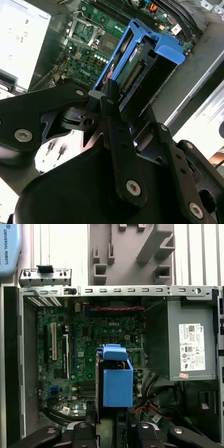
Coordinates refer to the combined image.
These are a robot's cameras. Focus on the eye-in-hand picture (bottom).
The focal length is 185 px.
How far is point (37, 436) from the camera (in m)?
0.10
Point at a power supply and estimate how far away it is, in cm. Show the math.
Location: (189, 343)
Opposite edges: (181, 298), (181, 379)
Apparent size = 379 - 298 = 81 px
Real size ~ 13.5 cm
Distance from the camera = focal length * real size / apparent size = 185 * 13.5 / 81 = 30.8 cm
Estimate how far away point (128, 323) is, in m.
0.44
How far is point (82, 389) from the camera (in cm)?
42.7
